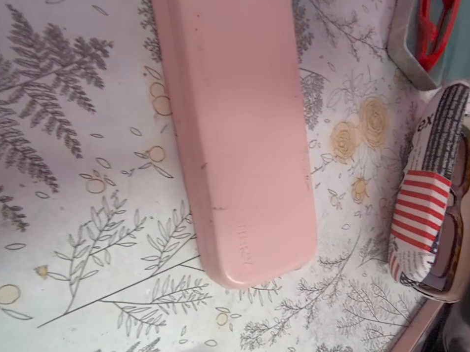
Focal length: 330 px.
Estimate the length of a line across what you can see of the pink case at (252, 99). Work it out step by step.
Actual span ≈ 7.2 cm
Edge pixels: (173, 114), (301, 91)
Span in pixels = sqrt((301 - 173)^2 + (114 - 91)^2) = 130 px
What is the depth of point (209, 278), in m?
0.187
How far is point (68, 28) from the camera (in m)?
0.150
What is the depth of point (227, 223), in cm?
16.4
